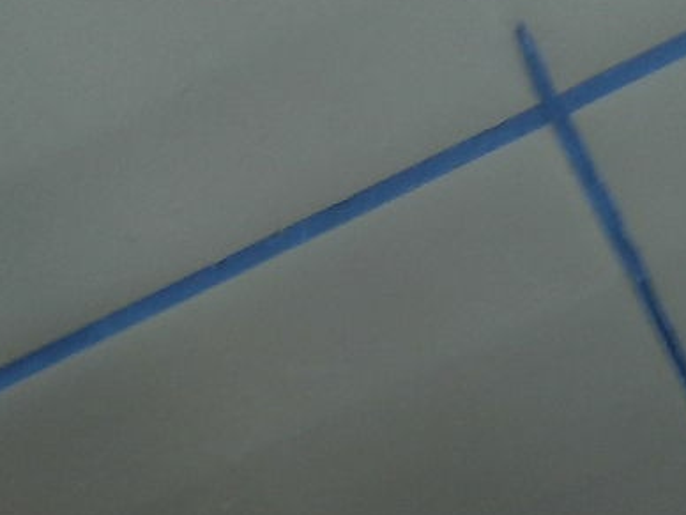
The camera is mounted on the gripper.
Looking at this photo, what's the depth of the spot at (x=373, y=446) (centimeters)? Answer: About 36.2 centimeters
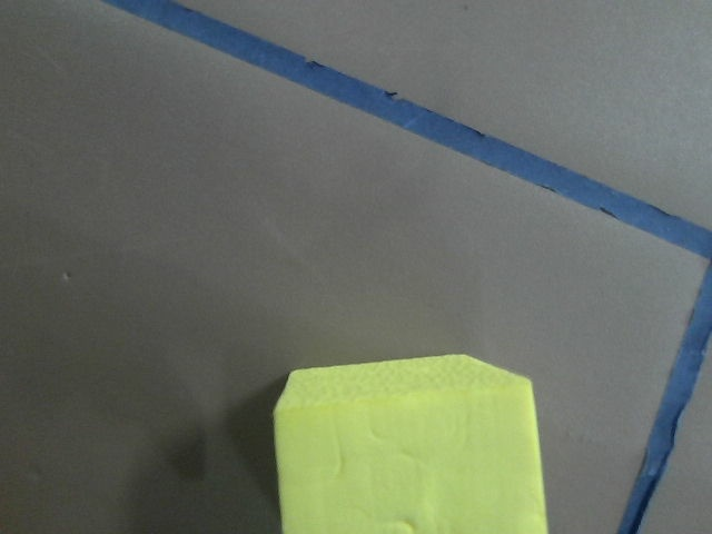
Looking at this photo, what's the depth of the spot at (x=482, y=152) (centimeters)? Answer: About 18.1 centimeters
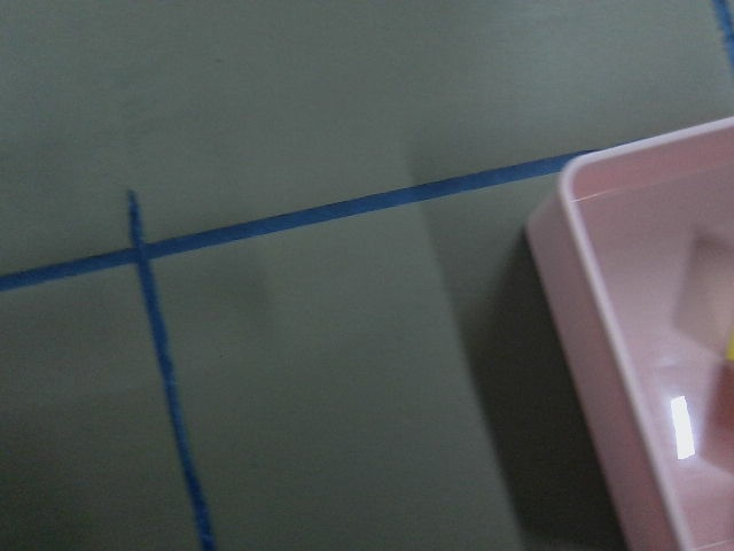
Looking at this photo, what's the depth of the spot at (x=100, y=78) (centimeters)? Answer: About 34.8 centimeters
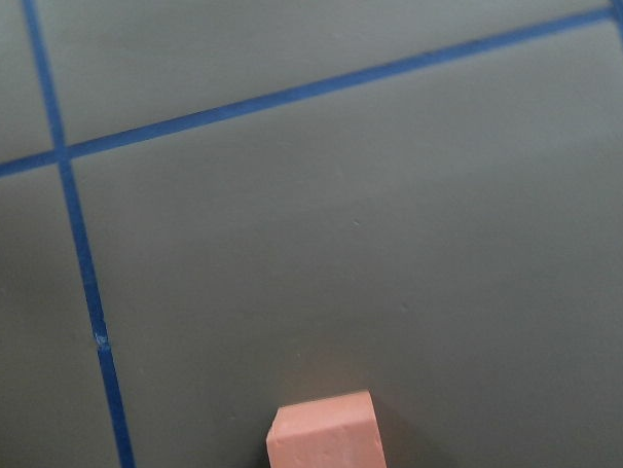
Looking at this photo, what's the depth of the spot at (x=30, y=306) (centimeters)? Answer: About 33.4 centimeters
